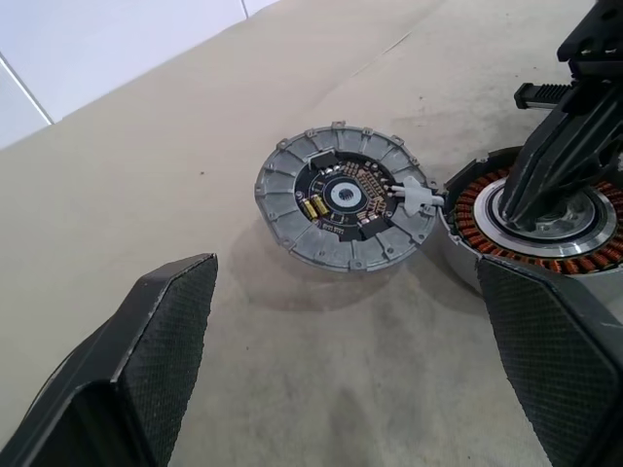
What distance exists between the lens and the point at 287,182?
0.608 feet

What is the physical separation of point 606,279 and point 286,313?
140 mm

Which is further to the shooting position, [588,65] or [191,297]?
[588,65]

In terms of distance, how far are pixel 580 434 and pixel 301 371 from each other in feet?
0.40

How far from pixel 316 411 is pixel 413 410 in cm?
3.9

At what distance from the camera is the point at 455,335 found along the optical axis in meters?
0.17

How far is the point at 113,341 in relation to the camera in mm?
61

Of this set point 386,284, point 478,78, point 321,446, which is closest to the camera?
point 321,446

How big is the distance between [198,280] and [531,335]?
0.07 meters

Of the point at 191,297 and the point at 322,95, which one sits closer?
the point at 191,297

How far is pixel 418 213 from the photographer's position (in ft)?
0.60

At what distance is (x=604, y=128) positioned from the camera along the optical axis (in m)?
0.16

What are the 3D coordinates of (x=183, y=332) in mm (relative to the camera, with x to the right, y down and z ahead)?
(-26, 20, 78)

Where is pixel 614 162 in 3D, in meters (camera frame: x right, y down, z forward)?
(0.134, -0.032, 0.165)

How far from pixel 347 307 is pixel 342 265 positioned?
0.094 feet

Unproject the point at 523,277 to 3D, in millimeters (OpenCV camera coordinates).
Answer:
(45, 9, 80)

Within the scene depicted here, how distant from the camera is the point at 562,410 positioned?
0.07 meters

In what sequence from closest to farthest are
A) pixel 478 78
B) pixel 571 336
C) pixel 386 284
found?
pixel 571 336, pixel 386 284, pixel 478 78

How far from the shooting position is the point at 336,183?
19.0 centimetres

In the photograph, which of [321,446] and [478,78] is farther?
[478,78]

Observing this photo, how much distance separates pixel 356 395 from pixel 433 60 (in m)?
0.30

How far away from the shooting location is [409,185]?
0.19 meters

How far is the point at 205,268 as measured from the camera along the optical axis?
93mm
